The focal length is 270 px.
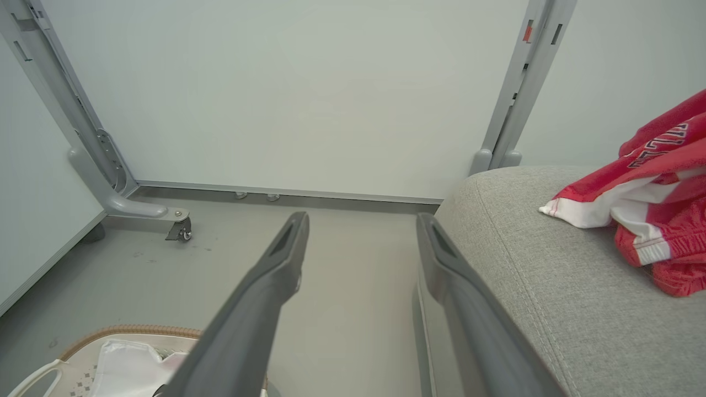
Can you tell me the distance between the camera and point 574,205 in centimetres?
26.9

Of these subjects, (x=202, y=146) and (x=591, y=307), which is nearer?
(x=591, y=307)

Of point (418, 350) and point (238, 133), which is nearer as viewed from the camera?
point (418, 350)

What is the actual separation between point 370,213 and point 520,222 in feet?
1.705

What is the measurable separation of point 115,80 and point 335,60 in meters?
0.503

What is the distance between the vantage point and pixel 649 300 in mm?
199

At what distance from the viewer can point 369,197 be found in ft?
2.445

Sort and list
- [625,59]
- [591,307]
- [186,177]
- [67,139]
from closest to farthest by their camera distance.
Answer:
1. [591,307]
2. [625,59]
3. [67,139]
4. [186,177]

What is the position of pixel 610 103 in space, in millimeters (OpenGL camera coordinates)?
(541, 197, -546)

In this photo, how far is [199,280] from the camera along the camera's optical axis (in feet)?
2.000

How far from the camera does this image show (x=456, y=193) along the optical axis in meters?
0.399

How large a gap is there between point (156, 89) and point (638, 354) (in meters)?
0.842

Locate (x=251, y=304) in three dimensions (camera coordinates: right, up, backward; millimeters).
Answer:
(-27, -28, -71)

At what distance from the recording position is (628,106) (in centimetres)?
54.5

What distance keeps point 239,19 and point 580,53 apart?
2.131 ft

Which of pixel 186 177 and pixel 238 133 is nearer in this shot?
pixel 238 133

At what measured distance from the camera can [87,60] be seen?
0.561m

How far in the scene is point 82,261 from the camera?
64.0cm

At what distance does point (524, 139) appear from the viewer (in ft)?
2.012

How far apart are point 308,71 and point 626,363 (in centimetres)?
59.9

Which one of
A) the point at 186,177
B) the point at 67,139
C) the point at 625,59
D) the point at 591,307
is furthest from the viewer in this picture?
the point at 186,177

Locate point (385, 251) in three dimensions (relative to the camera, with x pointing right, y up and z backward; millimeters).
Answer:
(85, -136, -688)

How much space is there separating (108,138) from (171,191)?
0.752ft
